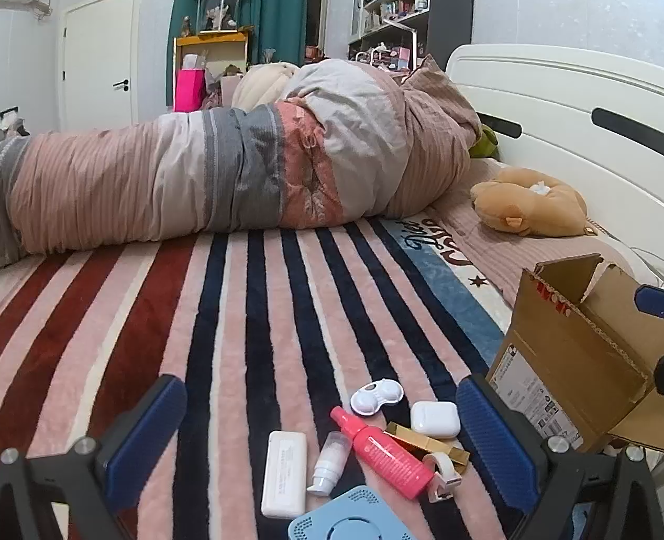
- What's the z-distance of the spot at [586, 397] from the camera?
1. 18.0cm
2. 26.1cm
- 1
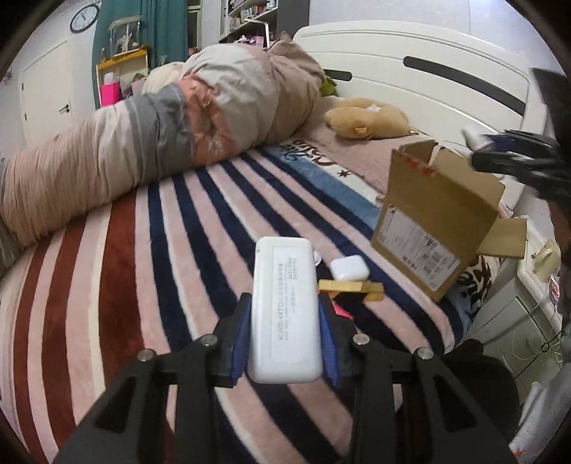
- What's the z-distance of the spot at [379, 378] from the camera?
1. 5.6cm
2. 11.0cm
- 1
